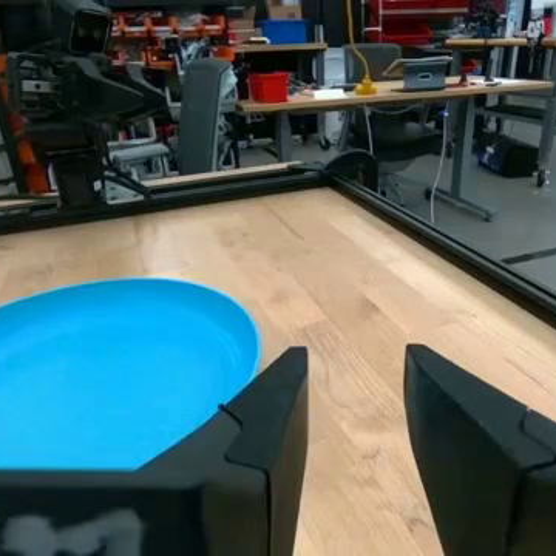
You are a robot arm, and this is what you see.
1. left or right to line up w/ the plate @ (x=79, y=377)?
Left, as far as I can tell.
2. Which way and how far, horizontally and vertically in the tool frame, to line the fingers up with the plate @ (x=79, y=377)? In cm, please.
It's 17 cm to the left and 13 cm down in the gripper's frame.
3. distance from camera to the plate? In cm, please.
About 36 cm.
